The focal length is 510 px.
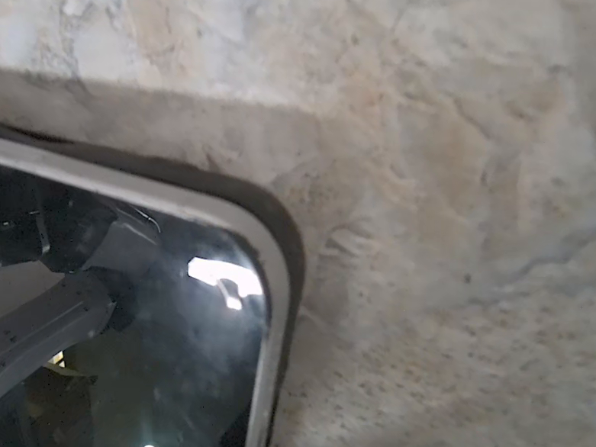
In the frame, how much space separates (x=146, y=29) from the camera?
0.084m

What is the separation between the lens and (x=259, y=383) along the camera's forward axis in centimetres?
7.7

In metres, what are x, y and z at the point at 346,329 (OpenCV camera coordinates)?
(0.007, 0.017, 0.089)

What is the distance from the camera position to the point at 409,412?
90mm

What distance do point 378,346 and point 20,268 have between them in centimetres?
6.4

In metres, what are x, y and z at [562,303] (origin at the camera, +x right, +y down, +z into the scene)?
(0.037, 0.011, 0.080)

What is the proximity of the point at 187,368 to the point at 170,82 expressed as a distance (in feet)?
0.146

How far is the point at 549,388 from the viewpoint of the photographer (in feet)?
0.273

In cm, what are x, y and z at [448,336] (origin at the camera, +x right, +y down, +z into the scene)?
(2.3, 1.7, 8.5)

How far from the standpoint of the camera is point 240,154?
3.36 inches

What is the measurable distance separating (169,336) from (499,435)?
55 millimetres

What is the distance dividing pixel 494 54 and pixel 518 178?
0.016 metres

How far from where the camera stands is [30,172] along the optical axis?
0.078m

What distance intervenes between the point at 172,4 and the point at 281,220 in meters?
0.037

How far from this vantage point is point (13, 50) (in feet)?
0.297

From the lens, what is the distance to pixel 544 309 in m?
0.081

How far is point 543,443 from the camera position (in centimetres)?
8.6

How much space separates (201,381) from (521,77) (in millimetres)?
61
